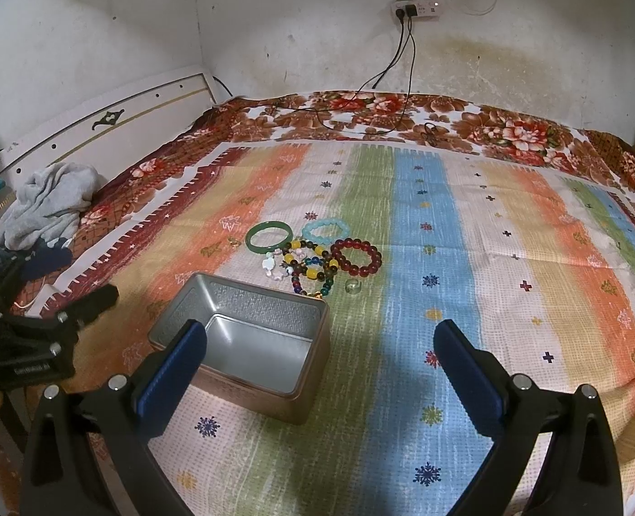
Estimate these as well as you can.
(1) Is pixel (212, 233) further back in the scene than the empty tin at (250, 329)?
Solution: yes
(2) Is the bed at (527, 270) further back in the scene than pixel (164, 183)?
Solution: no
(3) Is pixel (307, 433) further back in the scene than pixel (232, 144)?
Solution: no
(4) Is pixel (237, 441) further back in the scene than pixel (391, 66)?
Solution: no
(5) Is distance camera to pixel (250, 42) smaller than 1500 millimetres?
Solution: yes
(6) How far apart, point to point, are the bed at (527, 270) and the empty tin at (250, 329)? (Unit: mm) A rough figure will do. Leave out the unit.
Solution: 382
